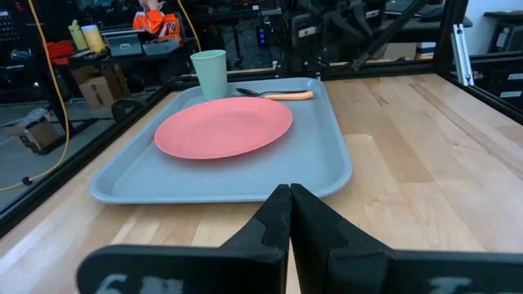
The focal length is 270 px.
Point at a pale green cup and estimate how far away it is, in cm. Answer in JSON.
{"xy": [209, 62], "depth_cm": 59.2}
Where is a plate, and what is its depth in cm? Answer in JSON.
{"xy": [225, 126], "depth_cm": 50.3}
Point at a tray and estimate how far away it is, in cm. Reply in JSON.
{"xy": [145, 176], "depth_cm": 39.3}
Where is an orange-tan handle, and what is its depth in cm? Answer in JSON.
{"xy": [297, 96], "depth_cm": 58.8}
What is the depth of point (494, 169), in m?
0.334
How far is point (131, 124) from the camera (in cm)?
57.5
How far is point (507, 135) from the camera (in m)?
0.398
